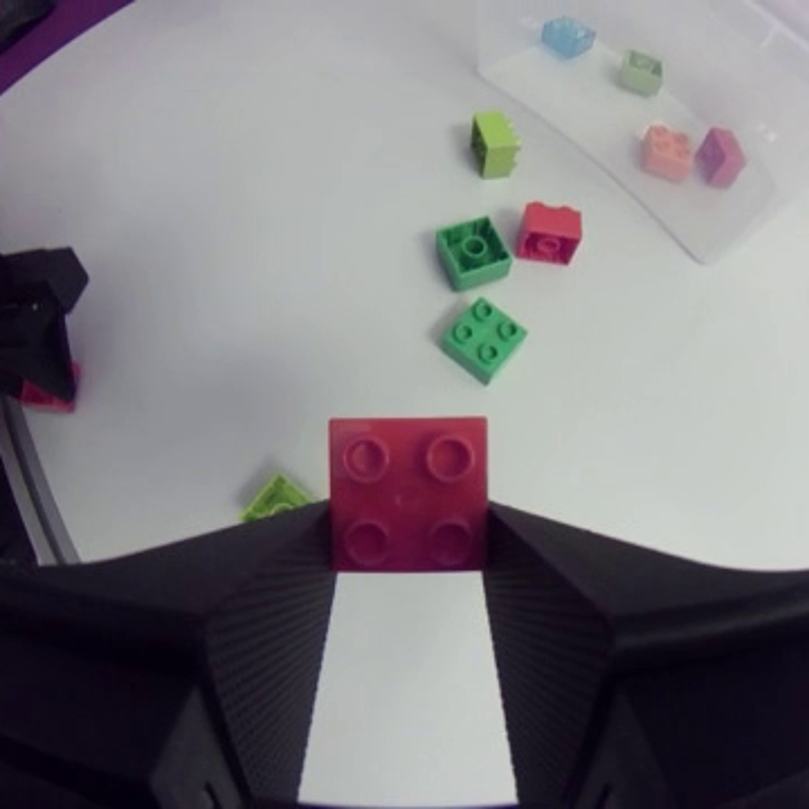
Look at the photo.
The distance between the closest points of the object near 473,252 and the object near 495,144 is 0.044m.
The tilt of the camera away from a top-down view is 15 deg.
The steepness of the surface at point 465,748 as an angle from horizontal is 0 deg.
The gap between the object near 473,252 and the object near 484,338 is 0.014m.
